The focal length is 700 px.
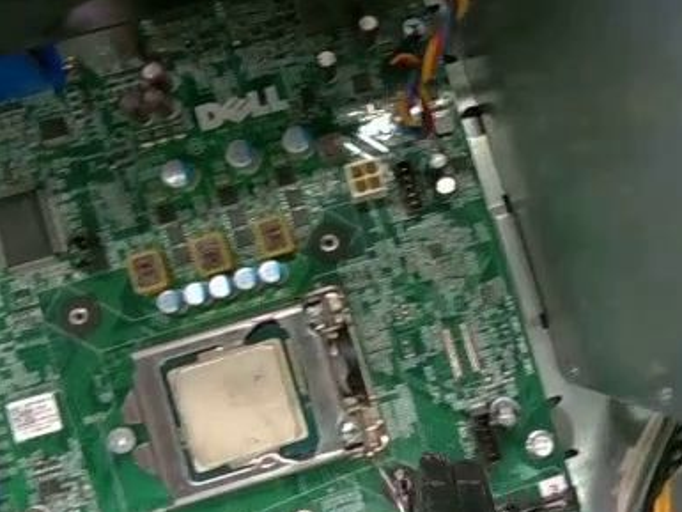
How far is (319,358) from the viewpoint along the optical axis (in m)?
0.210

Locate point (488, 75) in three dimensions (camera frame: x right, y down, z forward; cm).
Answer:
(4.4, -5.4, 20.8)

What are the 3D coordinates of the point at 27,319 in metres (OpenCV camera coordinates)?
(-0.091, 0.019, 0.215)

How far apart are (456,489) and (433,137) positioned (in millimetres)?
112

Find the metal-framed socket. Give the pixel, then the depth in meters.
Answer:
(344, 371), 0.210 meters

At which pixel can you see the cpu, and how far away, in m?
(234, 408), 0.205 m

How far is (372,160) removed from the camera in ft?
0.670

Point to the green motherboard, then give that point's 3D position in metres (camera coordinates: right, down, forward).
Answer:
(68, 181), at (-0.080, -0.022, 0.218)

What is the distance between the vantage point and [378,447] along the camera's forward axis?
0.207 meters

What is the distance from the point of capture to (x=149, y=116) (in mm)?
218

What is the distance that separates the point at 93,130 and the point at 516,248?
13.4 centimetres

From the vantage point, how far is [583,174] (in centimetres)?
15.7

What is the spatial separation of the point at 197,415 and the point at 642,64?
15.1 cm

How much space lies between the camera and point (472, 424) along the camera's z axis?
0.689 feet

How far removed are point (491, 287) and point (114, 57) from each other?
0.422ft

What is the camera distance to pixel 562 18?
144 millimetres

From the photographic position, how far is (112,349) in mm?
214

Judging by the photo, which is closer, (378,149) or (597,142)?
(597,142)

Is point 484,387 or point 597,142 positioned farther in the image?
point 484,387
